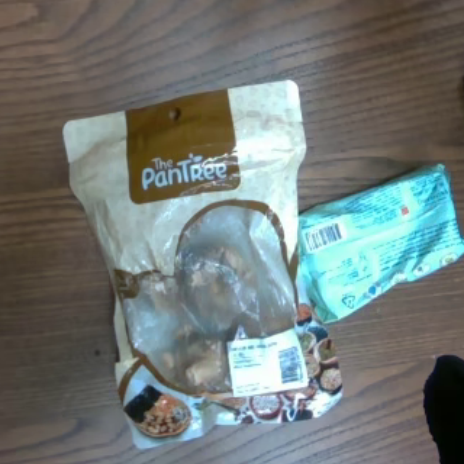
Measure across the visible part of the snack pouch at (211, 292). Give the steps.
Real size: about 21.4 cm
Endpoints: (177, 99), (235, 423)
Size in the image = sqrt((235 - 177)^2 + (423 - 99)^2) = 329 px
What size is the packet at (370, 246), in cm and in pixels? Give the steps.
Real size: about 10.9 cm
Endpoints: (299, 272), (455, 217)
Size in the image = sqrt((455 - 299)^2 + (272 - 217)^2) = 165 px
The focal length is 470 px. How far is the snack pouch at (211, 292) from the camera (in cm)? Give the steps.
Depth = focal length * real size / size in the image = 470 * 21.4 / 329 = 30.6 cm
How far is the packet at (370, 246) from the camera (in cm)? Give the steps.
Depth = focal length * real size / size in the image = 470 * 10.9 / 165 = 31.0 cm
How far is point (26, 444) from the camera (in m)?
0.33
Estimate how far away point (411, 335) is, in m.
0.35
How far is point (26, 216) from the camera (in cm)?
31.6
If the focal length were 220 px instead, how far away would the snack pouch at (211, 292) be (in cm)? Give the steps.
Depth = focal length * real size / size in the image = 220 * 21.4 / 329 = 14.3 cm
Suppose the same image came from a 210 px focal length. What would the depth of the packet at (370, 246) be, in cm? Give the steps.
Depth = focal length * real size / size in the image = 210 * 10.9 / 165 = 13.9 cm
